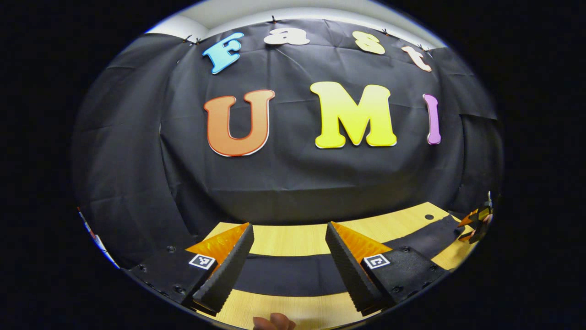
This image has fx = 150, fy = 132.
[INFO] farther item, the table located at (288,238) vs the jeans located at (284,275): The table
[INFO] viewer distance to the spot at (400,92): 43 centimeters
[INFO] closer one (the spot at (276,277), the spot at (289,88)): The spot at (276,277)
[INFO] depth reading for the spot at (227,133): 52 centimeters
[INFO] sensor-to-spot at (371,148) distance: 50 centimeters
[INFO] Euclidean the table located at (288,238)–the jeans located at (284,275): 20 centimeters
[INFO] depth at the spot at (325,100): 48 centimeters
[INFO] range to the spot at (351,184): 53 centimeters
